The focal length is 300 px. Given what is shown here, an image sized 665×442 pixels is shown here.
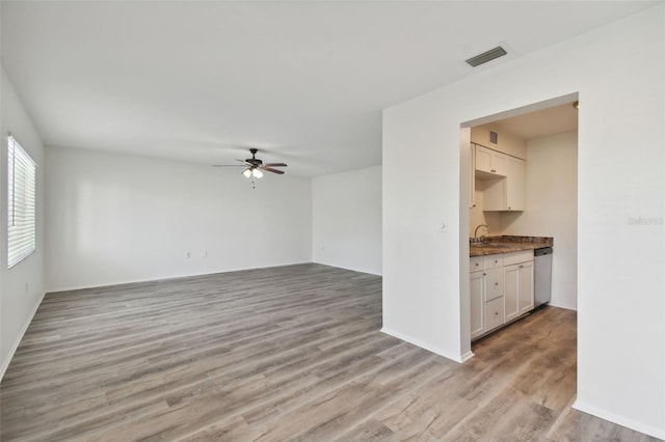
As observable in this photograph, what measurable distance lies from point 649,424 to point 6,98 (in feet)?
17.7

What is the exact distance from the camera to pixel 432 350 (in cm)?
291

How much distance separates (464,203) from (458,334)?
120 cm

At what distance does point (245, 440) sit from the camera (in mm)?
1750

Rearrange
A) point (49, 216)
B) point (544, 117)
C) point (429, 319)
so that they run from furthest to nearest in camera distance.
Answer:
point (49, 216) > point (544, 117) > point (429, 319)

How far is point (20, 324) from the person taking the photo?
320 centimetres

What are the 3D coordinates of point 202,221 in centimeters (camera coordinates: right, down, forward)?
(-300, 1, 686)

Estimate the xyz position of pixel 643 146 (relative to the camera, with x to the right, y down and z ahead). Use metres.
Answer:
(1.87, -0.45, 1.79)

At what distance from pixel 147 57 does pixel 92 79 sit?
31.1 inches

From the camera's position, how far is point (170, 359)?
2.76m

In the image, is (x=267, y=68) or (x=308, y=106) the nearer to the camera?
(x=267, y=68)

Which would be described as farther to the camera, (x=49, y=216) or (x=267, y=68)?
(x=49, y=216)

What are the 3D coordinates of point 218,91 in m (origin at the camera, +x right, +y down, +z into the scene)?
(-1.12, -1.27, 2.93)

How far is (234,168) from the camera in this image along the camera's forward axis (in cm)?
711

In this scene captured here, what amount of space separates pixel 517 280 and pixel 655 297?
1962 mm

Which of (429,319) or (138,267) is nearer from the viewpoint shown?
(429,319)

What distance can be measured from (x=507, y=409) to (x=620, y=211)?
1497 millimetres

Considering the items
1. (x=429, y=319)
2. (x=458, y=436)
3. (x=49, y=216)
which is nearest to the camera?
(x=458, y=436)

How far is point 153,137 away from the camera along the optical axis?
15.0 ft

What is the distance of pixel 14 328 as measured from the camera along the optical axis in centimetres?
292

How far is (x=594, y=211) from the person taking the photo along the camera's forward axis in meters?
1.98

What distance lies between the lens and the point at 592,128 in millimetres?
1979

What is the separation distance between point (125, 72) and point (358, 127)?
261cm
